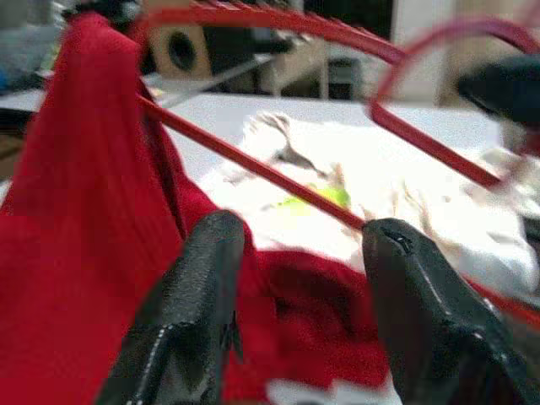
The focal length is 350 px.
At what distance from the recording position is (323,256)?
0.28 m

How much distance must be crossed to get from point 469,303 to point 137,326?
0.06 meters

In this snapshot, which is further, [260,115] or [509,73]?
[260,115]

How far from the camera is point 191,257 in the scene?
7.2 cm

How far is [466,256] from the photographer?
0.29 metres

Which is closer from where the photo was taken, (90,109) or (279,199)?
(90,109)

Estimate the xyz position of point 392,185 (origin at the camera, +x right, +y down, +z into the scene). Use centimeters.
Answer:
(13.3, -1.9, 37.6)

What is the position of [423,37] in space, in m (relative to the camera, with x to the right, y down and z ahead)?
(0.066, -0.073, 0.149)

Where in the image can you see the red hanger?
(277, 175)

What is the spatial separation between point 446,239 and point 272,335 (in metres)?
0.17

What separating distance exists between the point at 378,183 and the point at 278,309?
0.627ft

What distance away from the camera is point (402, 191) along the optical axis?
14.44 inches

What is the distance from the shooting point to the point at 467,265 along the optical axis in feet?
0.96

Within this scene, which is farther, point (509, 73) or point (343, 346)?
point (343, 346)

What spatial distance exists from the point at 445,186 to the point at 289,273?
21.7 cm

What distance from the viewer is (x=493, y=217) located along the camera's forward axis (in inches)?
13.24

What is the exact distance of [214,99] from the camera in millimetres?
824

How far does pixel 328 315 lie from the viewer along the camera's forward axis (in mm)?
266
